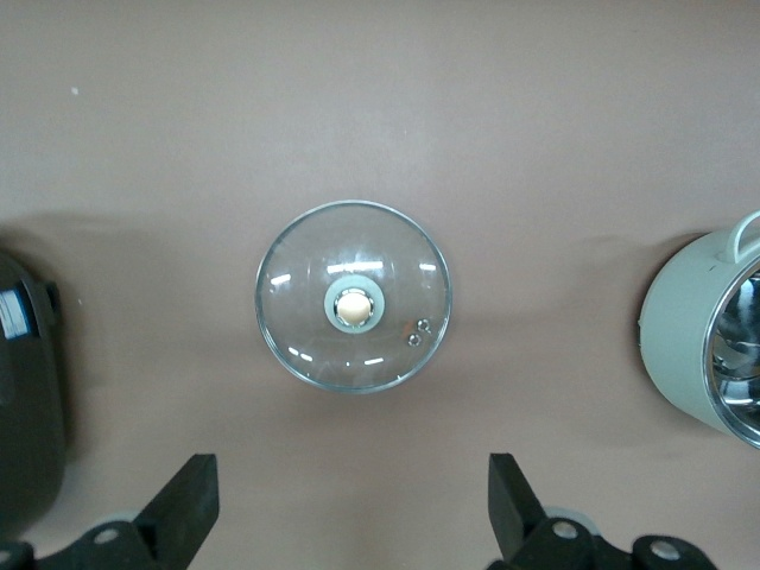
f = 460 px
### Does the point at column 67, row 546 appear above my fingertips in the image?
no

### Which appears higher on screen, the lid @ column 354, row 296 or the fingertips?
the lid @ column 354, row 296

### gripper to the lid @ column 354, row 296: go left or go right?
left

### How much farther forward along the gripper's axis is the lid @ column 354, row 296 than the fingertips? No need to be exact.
36 centimeters

